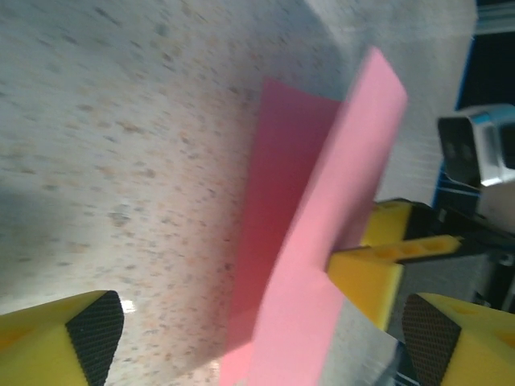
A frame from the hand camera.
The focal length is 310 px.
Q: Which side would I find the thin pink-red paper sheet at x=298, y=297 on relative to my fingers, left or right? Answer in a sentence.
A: In this image, the thin pink-red paper sheet at x=298, y=297 sits on the gripper's right.
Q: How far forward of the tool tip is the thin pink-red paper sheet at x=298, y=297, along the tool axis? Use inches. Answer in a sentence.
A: For the fingertips to be even with the thin pink-red paper sheet at x=298, y=297, the arm must advance 2.1 in.
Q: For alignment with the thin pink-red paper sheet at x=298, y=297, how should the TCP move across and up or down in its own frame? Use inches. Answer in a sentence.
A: Aligning the claw with the thin pink-red paper sheet at x=298, y=297 in the gripper frame takes 0.8 in to the right and 2.0 in down.
